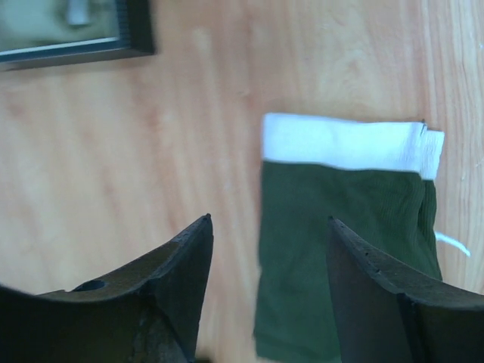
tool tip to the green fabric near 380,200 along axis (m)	0.070
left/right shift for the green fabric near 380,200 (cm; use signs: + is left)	-8.6
